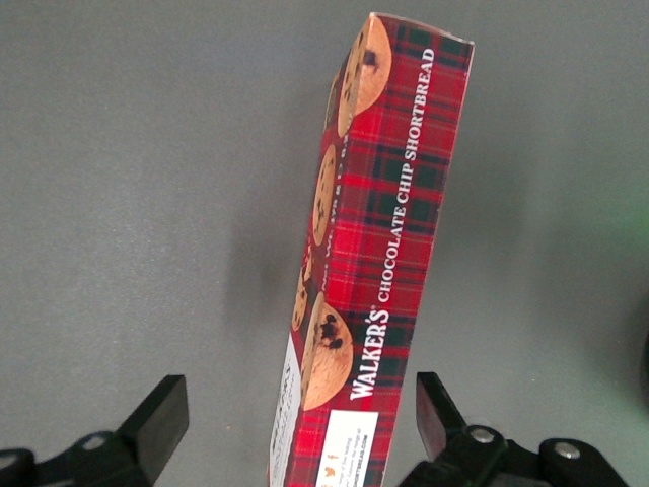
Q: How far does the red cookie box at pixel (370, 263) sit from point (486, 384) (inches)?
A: About 6.6 in.
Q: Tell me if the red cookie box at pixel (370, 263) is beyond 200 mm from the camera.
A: No.
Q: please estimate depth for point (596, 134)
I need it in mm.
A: About 242 mm.
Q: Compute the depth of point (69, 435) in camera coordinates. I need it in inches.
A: About 8.5 in.
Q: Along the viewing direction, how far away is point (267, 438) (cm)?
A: About 23.5 cm.
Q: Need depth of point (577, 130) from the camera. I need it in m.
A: About 0.239 m.
